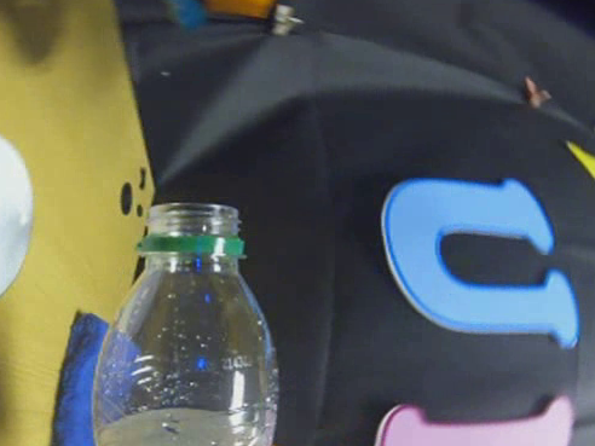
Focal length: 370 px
Query: how far apart the spot at pixel x=382, y=115 and the spot at pixel x=386, y=432
Options: 57.1 cm | 122.5 cm | 179.3 cm | 83.6 cm
Result: 57.1 cm
Query: For this image, determine the depth of the spot at pixel x=358, y=260.
Options: 20.7 cm | 53.9 cm | 86.9 cm | 33.4 cm
Result: 53.9 cm
Query: I need to know which is nearer the camera, the spot at pixel x=336, y=268 or the spot at pixel x=188, y=306.
Options: the spot at pixel x=188, y=306 | the spot at pixel x=336, y=268
Result: the spot at pixel x=188, y=306
Query: Compare the spot at pixel x=177, y=96 with the spot at pixel x=386, y=432: which one is closer to the camera?
Options: the spot at pixel x=177, y=96 | the spot at pixel x=386, y=432
Result: the spot at pixel x=386, y=432
Query: What is the distance between the camera and the spot at pixel x=154, y=316?
Options: 17.8 cm | 9.7 cm
Result: 9.7 cm
Query: How far does the spot at pixel x=382, y=115 lie from the point of view of this shot?
Options: 62.7 cm | 38.6 cm
Result: 62.7 cm
